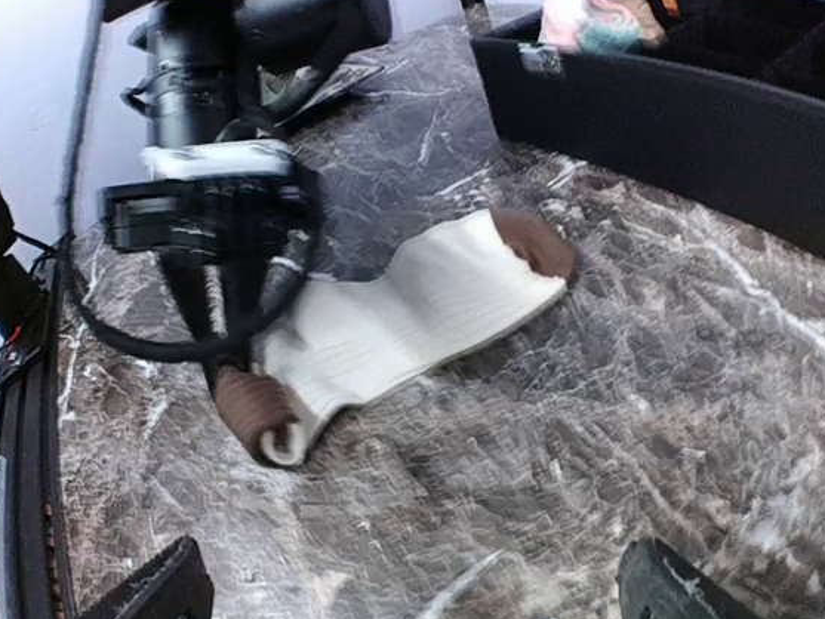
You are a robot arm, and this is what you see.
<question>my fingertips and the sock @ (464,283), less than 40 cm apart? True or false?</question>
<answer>true</answer>
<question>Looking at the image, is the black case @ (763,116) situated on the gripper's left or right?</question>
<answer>right</answer>
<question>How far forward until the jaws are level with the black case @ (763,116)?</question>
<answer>13.2 cm</answer>
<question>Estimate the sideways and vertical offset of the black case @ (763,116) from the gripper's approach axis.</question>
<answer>right 15.0 cm; up 9.2 cm</answer>
